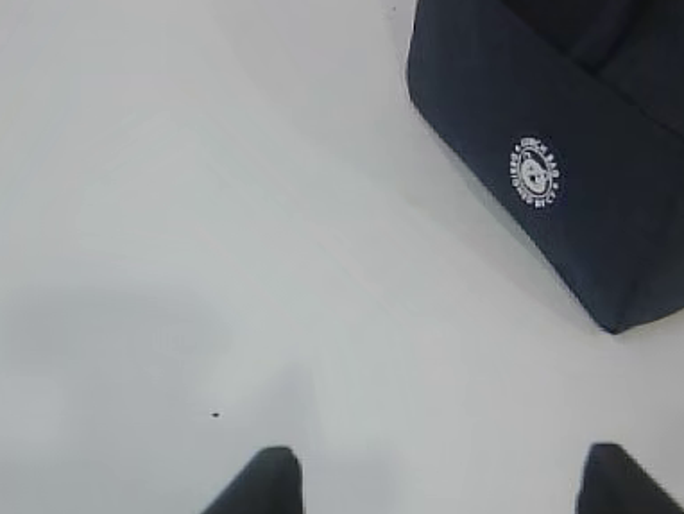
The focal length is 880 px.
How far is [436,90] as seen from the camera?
1.615 ft

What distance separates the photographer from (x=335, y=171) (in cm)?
50.2

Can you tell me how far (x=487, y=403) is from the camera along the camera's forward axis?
40.3 cm

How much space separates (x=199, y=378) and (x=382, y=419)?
8.7 cm

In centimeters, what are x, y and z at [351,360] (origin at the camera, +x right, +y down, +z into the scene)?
(0.5, 5.0, 42.0)

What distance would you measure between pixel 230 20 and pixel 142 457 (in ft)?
1.033

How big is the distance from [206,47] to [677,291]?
0.331m

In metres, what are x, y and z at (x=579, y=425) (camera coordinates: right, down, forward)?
(0.109, 0.077, 0.394)

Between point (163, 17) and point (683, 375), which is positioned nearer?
point (683, 375)

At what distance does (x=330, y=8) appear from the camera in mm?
600

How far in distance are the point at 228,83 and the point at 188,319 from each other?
0.178m

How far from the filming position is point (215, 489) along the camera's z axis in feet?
1.247

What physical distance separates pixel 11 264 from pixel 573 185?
28.1cm

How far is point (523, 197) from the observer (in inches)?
17.35

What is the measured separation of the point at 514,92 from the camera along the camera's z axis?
16.51 inches

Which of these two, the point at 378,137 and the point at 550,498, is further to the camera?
the point at 378,137

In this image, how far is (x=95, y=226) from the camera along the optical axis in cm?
47.7

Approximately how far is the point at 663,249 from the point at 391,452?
151 millimetres

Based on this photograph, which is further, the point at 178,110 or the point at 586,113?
the point at 178,110

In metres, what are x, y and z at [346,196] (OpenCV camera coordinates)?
(0.003, -0.034, 0.490)

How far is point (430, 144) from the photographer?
0.514 metres
